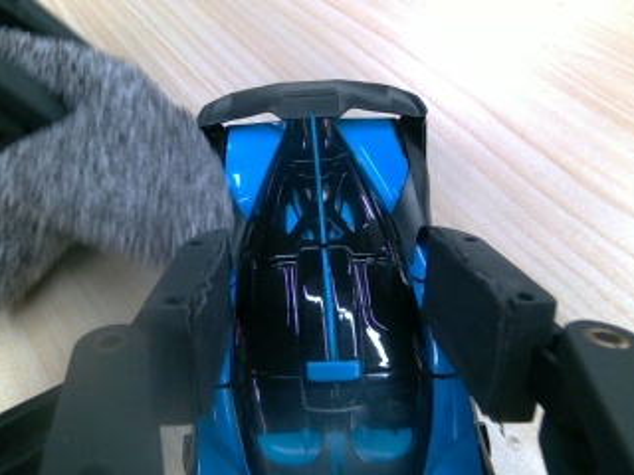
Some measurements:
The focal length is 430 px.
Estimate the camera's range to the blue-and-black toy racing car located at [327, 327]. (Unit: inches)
3.3 inches.
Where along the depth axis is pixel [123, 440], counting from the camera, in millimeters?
46 millimeters.
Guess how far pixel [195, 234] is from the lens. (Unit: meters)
0.099 meters.
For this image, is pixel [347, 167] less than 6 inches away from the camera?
Yep.
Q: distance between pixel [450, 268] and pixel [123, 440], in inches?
2.4 inches.
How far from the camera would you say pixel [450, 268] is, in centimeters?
8.3 centimeters.
